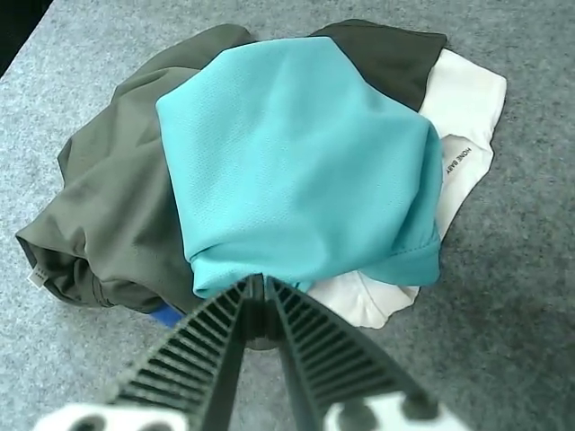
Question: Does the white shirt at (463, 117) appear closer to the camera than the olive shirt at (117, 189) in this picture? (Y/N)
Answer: N

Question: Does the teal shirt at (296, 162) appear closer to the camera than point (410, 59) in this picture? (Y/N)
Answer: Y

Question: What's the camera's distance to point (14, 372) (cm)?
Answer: about 30.2 centimetres

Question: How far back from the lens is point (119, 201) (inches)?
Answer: about 9.4 inches

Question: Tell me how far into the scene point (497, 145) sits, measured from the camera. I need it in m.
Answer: about 0.301 metres

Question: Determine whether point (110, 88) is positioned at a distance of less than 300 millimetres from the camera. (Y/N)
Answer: N

